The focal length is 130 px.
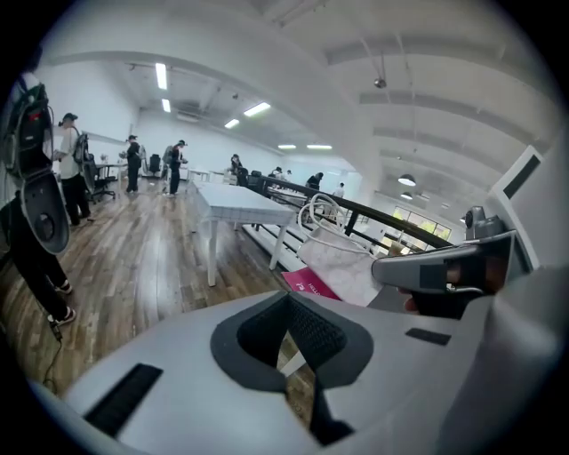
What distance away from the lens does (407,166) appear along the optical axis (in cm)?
443.2

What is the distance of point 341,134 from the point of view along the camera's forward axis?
9.330 feet

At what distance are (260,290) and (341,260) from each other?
123.3 centimetres

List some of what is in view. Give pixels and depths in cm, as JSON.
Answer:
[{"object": "white-and-pink bag", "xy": [348, 266], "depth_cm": 15.8}]

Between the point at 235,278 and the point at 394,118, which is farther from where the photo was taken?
the point at 394,118

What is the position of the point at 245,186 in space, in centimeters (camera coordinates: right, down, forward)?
(-86.6, -86.4, 271.7)

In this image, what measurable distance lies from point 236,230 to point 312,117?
2.508 metres

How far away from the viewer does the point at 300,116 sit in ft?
6.400

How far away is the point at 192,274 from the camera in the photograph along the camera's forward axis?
109.7cm

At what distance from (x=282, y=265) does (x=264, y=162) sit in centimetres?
599.2

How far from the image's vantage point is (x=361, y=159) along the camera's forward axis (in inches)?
157.13

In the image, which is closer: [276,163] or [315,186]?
[315,186]

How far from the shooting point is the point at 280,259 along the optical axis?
1.676 meters

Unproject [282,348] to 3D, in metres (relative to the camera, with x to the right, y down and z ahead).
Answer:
(-0.032, 0.835, 0.740)

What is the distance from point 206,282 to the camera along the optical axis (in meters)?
1.083

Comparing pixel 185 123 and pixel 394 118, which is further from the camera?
pixel 185 123

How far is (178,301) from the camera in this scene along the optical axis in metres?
0.794

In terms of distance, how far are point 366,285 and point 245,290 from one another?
4.065 feet
